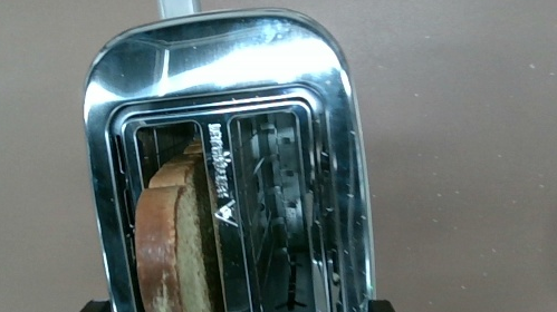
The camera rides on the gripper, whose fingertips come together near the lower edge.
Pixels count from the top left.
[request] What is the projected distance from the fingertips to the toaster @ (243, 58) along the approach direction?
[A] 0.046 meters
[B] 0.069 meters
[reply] B
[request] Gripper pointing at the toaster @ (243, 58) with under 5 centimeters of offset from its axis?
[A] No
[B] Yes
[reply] A
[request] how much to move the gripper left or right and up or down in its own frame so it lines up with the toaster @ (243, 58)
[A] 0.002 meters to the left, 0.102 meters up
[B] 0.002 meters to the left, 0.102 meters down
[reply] A
